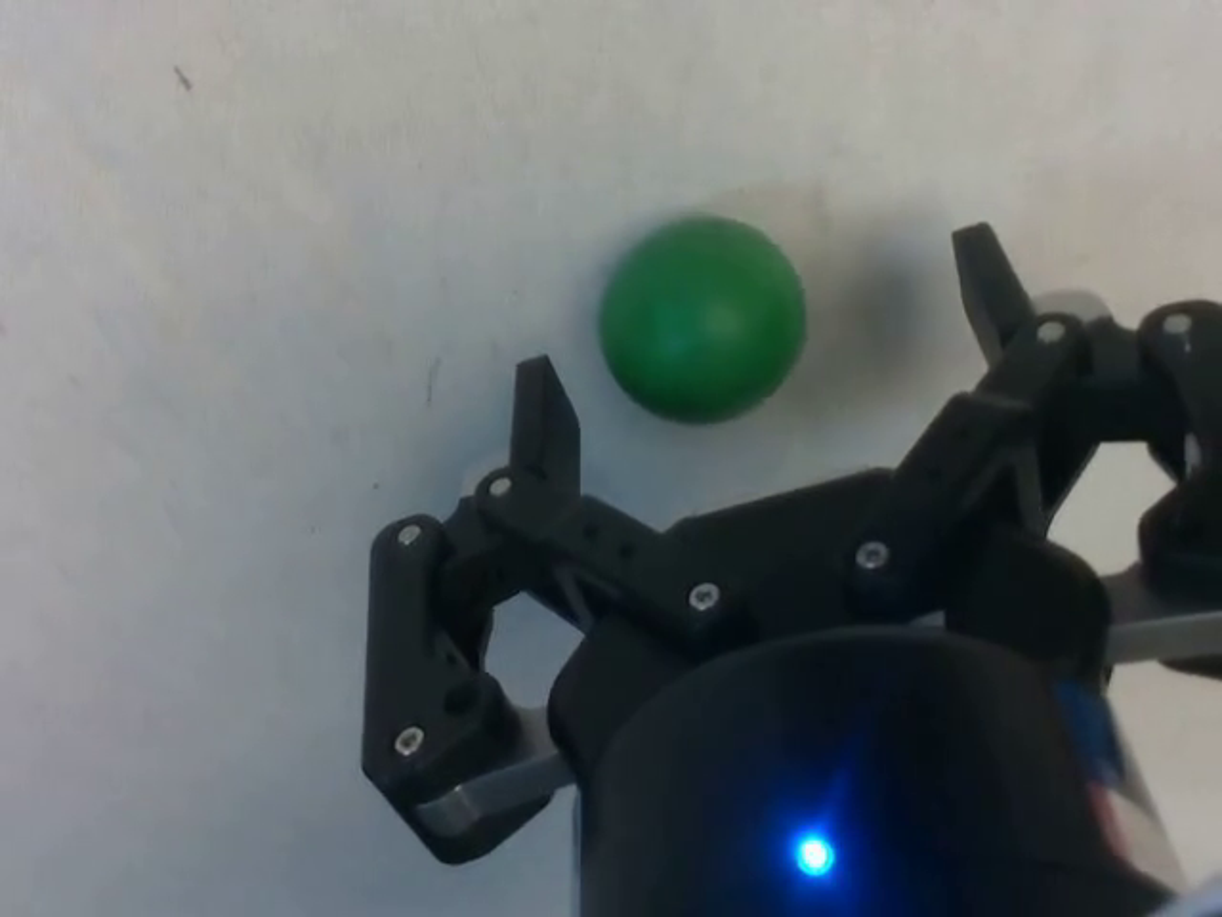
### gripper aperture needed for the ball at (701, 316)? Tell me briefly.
42 mm

